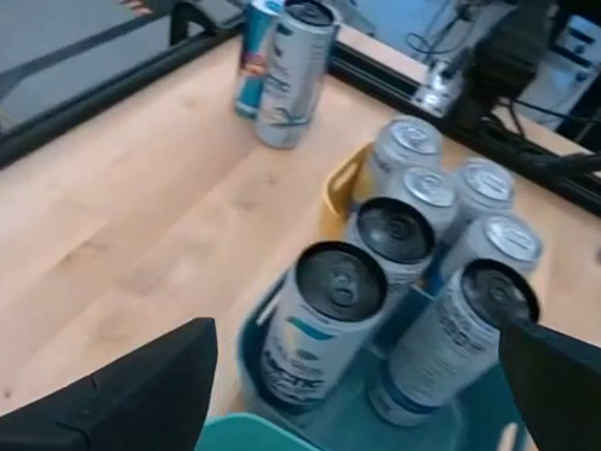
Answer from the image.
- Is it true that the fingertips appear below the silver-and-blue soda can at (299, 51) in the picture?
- yes
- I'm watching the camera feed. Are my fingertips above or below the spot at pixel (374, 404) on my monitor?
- above
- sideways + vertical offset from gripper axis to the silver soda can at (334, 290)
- 0.003 m to the left, 0.045 m down
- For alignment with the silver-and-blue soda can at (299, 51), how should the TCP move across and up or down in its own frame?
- 0.033 m to the left, 0.095 m up
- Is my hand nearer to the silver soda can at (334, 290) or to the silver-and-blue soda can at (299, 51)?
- the silver soda can
